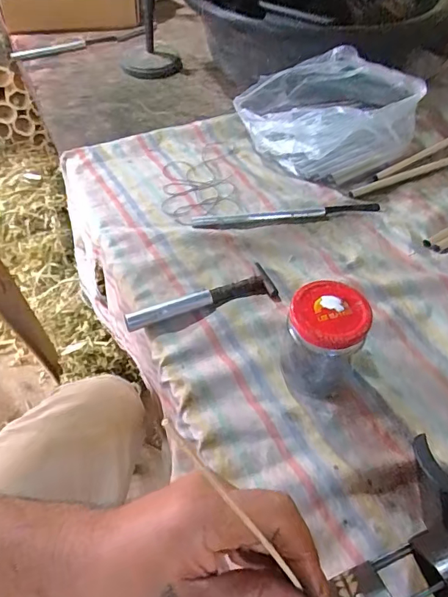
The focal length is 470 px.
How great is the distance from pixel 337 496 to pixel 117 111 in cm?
65.4

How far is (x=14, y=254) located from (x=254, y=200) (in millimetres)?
732

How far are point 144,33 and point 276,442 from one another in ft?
2.818

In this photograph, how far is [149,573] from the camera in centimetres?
21.8

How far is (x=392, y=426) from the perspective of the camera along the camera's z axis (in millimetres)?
411

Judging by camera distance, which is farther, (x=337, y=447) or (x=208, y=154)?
(x=208, y=154)

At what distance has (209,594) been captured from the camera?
0.730ft

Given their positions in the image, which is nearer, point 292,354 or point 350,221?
point 292,354

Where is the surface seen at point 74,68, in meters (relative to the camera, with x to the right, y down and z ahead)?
(-0.278, -0.430, 0.868)

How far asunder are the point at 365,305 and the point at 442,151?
40.3 centimetres

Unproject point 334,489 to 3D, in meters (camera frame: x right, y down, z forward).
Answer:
(0.088, 0.152, 0.372)

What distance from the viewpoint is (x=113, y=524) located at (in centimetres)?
24.1

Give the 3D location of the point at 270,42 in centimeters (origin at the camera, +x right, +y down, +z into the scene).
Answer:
(7.1, -39.5, 71.7)

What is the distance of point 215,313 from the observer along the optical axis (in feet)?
1.578

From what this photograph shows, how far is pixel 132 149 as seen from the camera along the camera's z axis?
0.683m

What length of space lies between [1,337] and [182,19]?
2.706 feet

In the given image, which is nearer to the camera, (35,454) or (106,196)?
(35,454)

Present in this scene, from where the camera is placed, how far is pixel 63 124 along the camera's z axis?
2.447 feet

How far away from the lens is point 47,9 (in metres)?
0.946

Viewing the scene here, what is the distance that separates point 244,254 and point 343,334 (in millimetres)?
203

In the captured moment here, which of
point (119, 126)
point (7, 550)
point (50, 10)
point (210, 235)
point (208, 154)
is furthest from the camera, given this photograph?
point (50, 10)

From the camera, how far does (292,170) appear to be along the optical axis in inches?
25.24

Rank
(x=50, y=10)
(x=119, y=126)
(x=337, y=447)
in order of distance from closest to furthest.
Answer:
1. (x=337, y=447)
2. (x=119, y=126)
3. (x=50, y=10)
